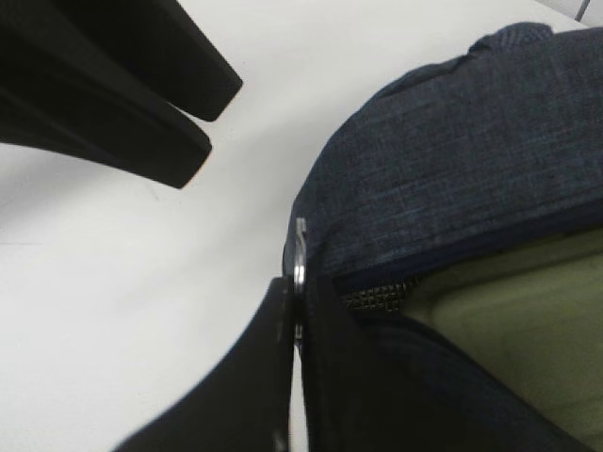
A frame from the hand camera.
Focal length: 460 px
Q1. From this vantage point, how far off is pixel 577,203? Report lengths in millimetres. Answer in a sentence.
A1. From where the picture was taken, pixel 577,203 is about 136 millimetres away.

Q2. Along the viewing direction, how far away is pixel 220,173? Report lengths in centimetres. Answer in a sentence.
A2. Pixel 220,173 is at a depth of 40.0 centimetres.

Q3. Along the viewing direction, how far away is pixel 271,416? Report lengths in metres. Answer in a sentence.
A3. From where the picture was taken, pixel 271,416 is about 0.063 metres away.

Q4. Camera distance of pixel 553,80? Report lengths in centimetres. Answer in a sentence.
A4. The camera sees pixel 553,80 at a depth of 14.1 centimetres.

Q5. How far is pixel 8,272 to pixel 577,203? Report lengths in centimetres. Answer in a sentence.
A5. Pixel 577,203 lies at a distance from pixel 8,272 of about 38.1 centimetres.

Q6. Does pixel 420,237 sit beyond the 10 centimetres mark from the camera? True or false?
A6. true

